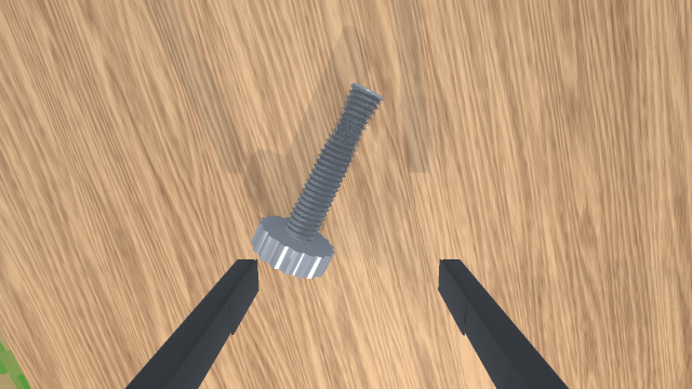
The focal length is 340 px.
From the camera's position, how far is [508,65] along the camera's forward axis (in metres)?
0.203

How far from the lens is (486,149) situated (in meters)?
0.213

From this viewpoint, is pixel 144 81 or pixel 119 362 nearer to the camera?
pixel 144 81

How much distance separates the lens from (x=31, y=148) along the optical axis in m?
0.217

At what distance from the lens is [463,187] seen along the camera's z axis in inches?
8.57

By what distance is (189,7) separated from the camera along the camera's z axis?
199 mm

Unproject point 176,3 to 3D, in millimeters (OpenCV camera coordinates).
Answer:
(-100, -113, 199)

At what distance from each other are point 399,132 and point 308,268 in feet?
0.329

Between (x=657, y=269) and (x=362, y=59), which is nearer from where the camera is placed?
(x=362, y=59)

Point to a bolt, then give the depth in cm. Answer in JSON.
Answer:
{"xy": [316, 199], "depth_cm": 18.8}

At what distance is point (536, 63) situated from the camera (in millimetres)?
202

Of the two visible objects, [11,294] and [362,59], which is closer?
[362,59]

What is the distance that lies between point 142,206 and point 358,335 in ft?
0.565

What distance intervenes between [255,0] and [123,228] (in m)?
0.170

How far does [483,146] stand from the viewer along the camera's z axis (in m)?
0.212

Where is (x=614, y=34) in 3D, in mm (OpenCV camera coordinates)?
(159, -95, 199)

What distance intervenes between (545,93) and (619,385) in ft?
0.716

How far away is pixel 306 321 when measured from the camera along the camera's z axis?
23.8 cm
